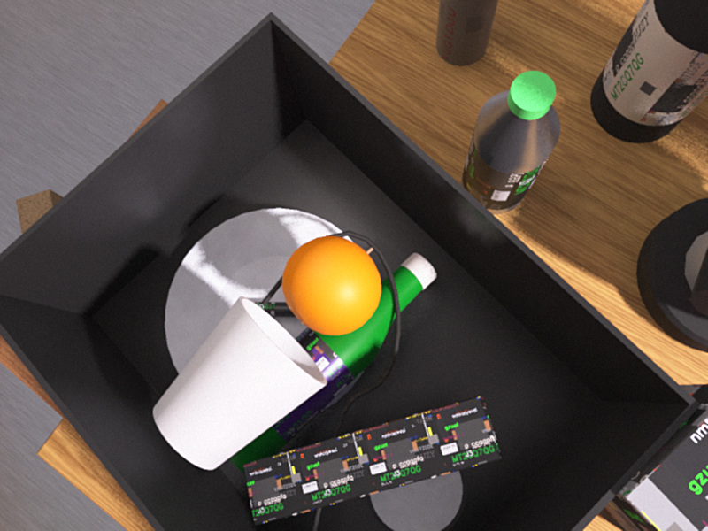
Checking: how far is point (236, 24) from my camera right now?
Roughly 1551 millimetres.
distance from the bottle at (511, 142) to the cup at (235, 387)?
263 millimetres
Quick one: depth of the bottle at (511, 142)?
The depth is 437 millimetres.
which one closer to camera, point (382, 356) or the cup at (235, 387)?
Going with the cup at (235, 387).
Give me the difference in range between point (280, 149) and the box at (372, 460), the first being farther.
Around 191 millimetres, I think.
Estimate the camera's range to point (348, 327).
About 447 millimetres.
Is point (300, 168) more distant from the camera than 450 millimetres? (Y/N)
Y
